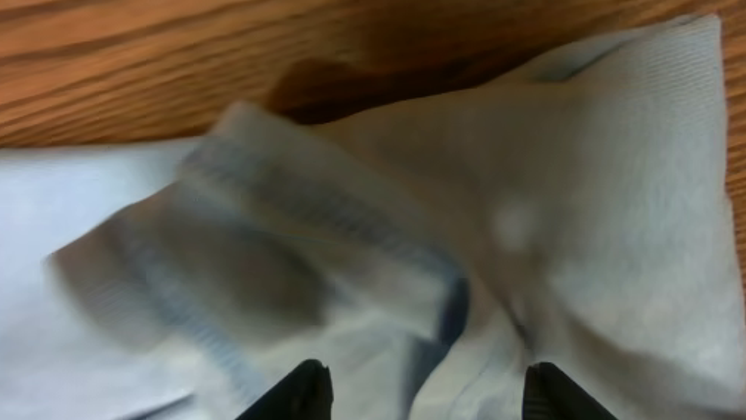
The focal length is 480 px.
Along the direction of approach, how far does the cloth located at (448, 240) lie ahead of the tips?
Approx. 0.018 meters

